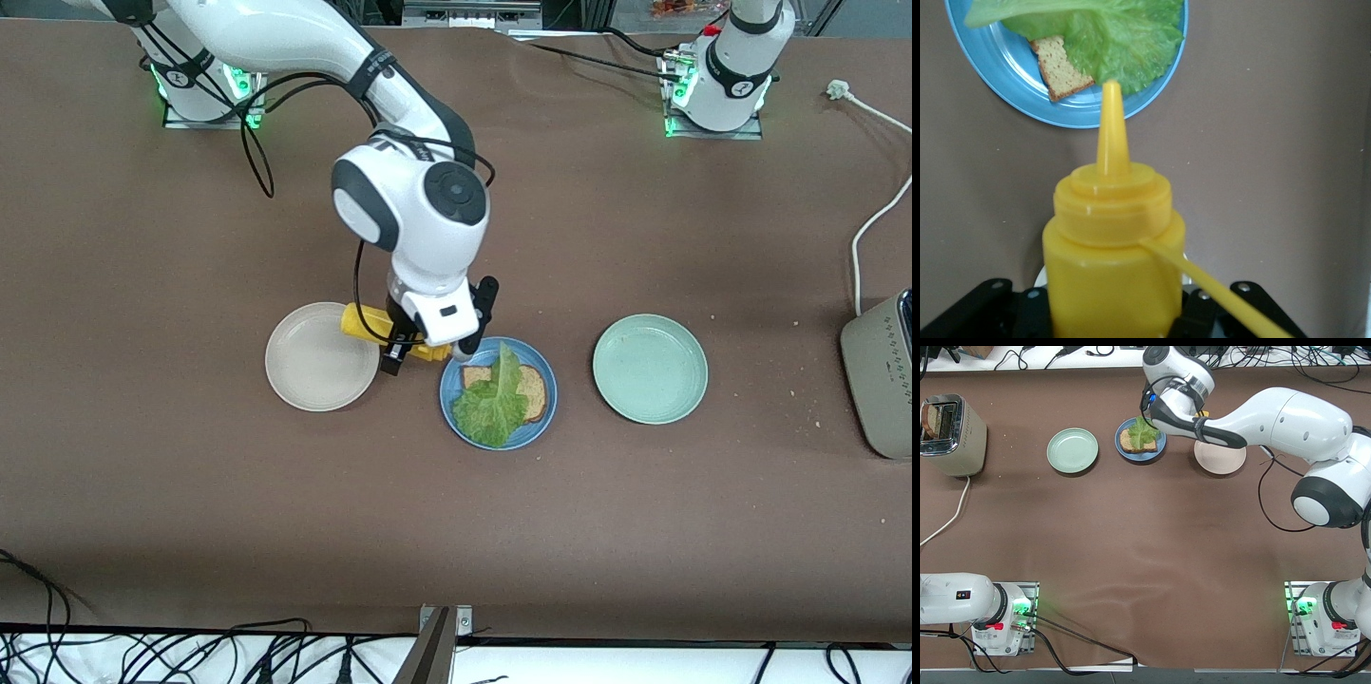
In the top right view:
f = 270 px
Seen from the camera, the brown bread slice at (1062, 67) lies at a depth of 0.251 m.
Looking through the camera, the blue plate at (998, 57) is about 0.245 m away.
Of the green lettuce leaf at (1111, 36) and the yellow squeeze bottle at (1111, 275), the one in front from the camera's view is the yellow squeeze bottle.
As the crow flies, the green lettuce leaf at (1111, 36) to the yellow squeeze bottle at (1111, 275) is 0.210 m.
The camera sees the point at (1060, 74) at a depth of 0.253 m.
